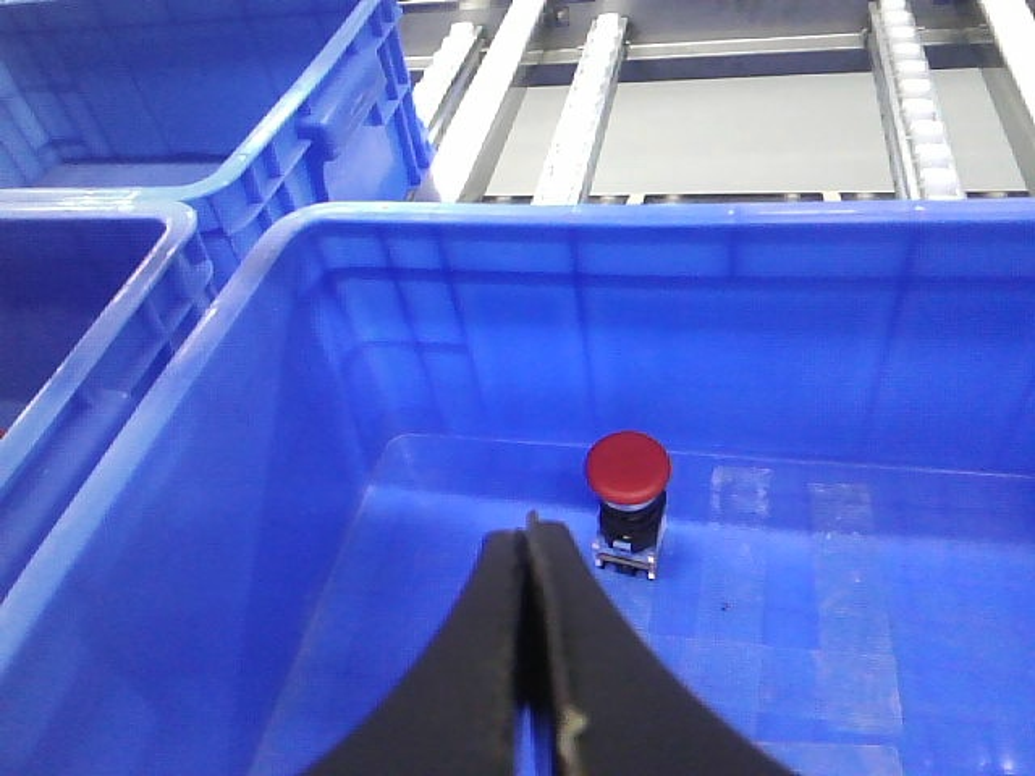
the red button at (626, 464) width (real): 3.7 cm
the red button at (626, 464)/the blue crate at (405, 375) closer to camera: the red button
